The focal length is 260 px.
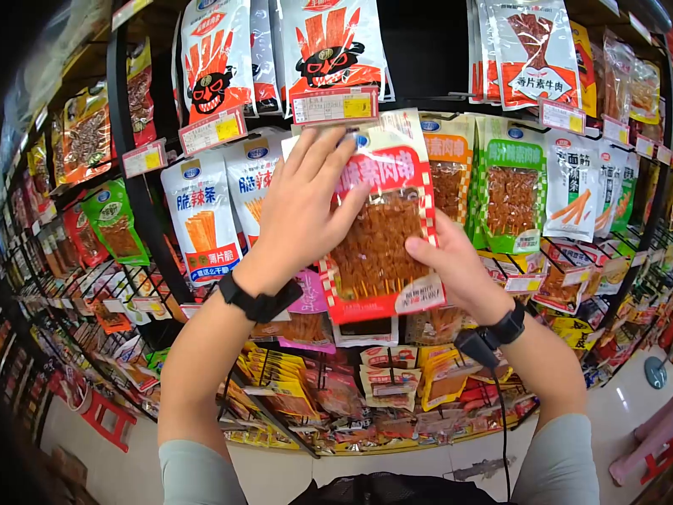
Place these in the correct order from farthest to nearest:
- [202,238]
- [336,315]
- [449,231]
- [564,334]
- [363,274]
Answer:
[564,334] → [202,238] → [336,315] → [363,274] → [449,231]

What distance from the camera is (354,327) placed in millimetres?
667

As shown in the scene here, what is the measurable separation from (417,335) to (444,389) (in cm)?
31.0

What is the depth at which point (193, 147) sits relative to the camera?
0.28 m

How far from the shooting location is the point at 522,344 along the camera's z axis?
247mm

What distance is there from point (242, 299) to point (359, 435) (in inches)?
37.37

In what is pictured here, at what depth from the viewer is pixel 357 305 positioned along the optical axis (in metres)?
0.35

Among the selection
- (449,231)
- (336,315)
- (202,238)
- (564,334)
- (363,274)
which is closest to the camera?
(449,231)

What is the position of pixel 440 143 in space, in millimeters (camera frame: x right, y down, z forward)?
(184, -199, 415)

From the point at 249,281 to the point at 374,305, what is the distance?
0.17 m

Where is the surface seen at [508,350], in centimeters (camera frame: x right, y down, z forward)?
(22.0, 12.9, 26.5)

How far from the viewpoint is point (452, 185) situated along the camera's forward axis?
44.1cm

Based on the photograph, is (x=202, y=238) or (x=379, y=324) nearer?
(x=202, y=238)

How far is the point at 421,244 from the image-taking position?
29.4 cm

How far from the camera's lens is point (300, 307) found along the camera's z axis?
0.58m

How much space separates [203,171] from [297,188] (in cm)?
28.9

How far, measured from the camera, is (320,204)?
246mm

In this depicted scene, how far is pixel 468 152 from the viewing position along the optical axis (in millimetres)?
394

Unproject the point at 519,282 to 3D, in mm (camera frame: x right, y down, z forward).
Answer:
(315, 53, 367)

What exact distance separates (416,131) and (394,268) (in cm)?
16.8

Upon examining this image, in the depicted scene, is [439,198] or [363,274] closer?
[363,274]

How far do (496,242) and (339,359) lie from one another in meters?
0.62
